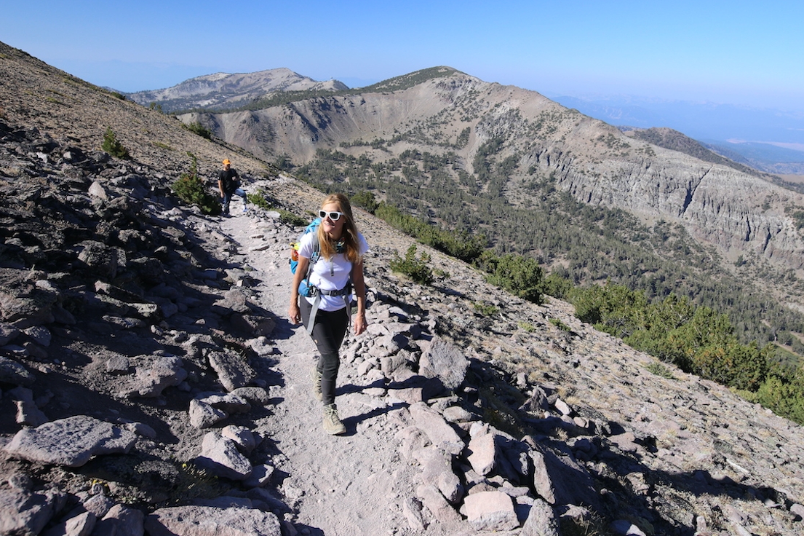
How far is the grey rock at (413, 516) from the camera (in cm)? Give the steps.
Opposite edges: (408, 497), (418, 531)
Physical size ≈ 36.5 cm
Size in the image = √((418 − 408)² + (531 − 497)²) = 35 px
Focal length ≈ 410 px
Depth = focal length × physical size / size in the image = 410 × 36.5 / 35 = 427.6 cm
